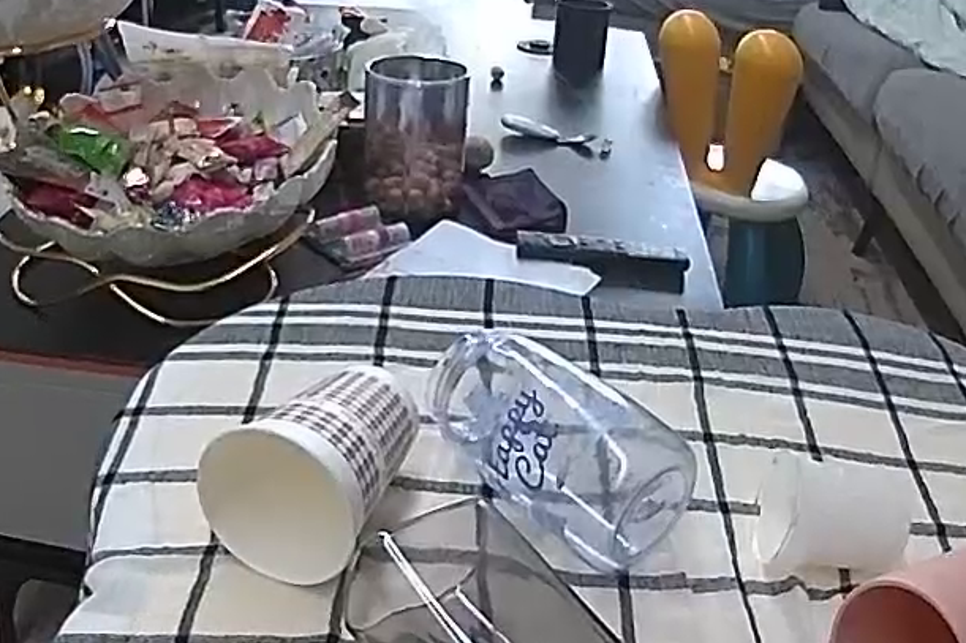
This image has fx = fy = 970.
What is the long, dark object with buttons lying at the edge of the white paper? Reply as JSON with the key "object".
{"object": "remote control"}
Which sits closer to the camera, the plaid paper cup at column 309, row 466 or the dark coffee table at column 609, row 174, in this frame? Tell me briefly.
The plaid paper cup is in front.
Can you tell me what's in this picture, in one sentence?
Several cups lie on a plaid-covered surface in front of a dark table that holds a bowl of wrapped sweets, a remote control and other odds and ends, with a grey sofa off to the right.
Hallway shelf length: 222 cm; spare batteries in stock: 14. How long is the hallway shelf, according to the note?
222 cm long
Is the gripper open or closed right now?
I can't tell, because no gripper fingers are clearly visible in the photo.
